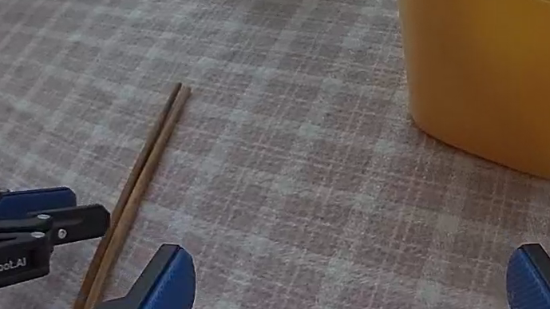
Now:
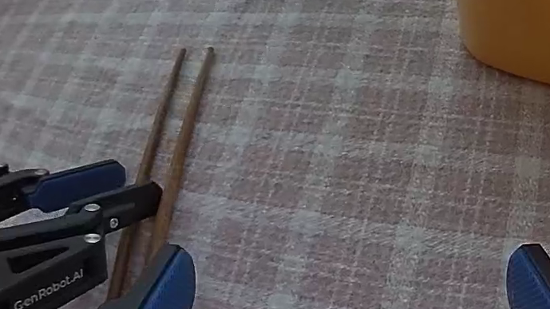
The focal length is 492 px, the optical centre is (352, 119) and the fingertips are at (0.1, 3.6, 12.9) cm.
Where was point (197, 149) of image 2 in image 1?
[173, 172]
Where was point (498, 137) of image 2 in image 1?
[426, 196]
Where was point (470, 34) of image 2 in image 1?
[416, 107]
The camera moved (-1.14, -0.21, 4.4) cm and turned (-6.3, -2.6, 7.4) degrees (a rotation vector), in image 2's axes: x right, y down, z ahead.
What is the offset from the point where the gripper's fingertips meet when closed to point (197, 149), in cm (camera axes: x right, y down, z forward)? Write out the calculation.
Match in image 1: (173, 172)
Lens distortion: too large to triangulate
Depth by eye ~ 25.0 cm
Right of the camera ~ -8.1 cm
Down from the camera ~ 1.6 cm
Offset = (right, down, depth) - fingertips = (-8.1, 1.6, 25.0) - (0.1, 3.6, 12.9) = (-8.2, -2.0, 12.1) cm
Between the fingers? no
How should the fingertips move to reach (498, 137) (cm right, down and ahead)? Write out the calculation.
Match in image 1: (426, 196)
Lens distortion: small
Corrected for the turn = (426, 196) rotated by (6.3, 2.6, -7.4) degrees = (454, 130)
Shift in x = 454 - 498 = -44 px
Pixels from centre = 454 - 352 = 102 px
Depth = (focal length * move right - pixels from centre * move ahead) / shift = (492 * (-1.14) - 102 * 4.4) / (-44) = (-560.88 - 448.8) / (-44) = -1009.68 / (-44) = 22.9 cm
Right of the camera ~ 7.1 cm
Down from the camera ~ 0.9 cm
Offset = (right, down, depth) - fingertips = (7.1, 0.9, 22.9) - (0.1, 3.6, 12.9) = (7.0, -2.7, 10.0) cm
Between the fingers? no
